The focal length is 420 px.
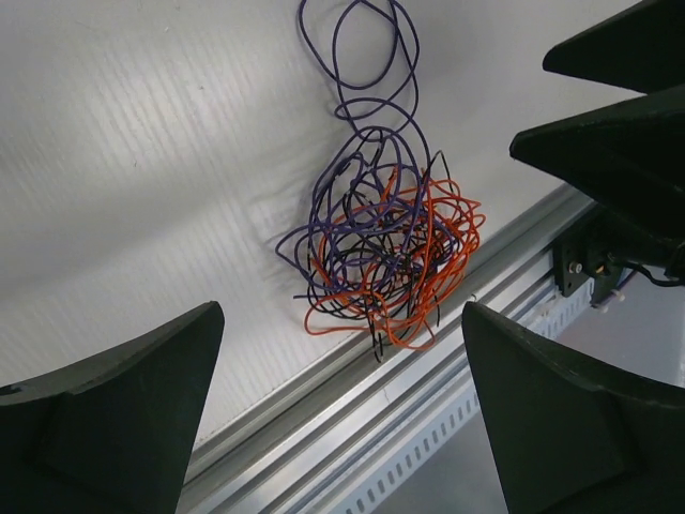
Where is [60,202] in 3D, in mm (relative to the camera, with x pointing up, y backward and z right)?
(26, -176, -120)

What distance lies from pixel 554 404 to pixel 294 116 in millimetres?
189

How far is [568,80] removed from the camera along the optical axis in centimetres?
35.1

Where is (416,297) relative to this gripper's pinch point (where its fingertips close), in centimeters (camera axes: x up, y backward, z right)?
(-0.6, -14.2, 5.1)

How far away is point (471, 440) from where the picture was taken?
41.7cm

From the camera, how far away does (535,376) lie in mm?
93

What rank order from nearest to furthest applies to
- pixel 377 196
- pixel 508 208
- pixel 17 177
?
pixel 17 177, pixel 377 196, pixel 508 208

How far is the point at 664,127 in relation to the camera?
15.0 centimetres

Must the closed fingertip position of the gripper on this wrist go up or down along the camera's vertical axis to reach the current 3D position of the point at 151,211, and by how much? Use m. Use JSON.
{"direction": "up", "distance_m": 0.042}

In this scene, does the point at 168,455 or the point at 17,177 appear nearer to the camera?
the point at 168,455

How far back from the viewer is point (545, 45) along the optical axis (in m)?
0.32

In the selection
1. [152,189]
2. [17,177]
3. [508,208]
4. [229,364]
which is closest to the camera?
[17,177]

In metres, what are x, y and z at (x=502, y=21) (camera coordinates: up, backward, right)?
(0.169, -0.291, 0.110)

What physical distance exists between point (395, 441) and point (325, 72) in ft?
0.93

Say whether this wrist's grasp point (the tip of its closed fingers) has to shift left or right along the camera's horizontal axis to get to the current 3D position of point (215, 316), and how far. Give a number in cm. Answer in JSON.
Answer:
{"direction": "left", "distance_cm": 4.2}

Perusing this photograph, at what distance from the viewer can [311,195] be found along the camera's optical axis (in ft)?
0.80

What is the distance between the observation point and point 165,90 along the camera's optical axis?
18.7cm

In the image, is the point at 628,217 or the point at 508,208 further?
the point at 508,208

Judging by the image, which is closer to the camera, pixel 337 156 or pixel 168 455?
pixel 168 455

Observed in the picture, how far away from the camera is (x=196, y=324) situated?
0.408 ft

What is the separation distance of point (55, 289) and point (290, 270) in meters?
0.12

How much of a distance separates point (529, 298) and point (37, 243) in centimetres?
38.7

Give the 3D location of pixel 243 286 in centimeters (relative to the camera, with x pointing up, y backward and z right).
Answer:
(-1.3, -23.3, -5.6)

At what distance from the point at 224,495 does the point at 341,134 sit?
0.770ft

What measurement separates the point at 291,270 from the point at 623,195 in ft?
0.56

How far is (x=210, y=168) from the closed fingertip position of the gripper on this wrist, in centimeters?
10.8

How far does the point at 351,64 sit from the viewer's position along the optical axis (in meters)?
0.23
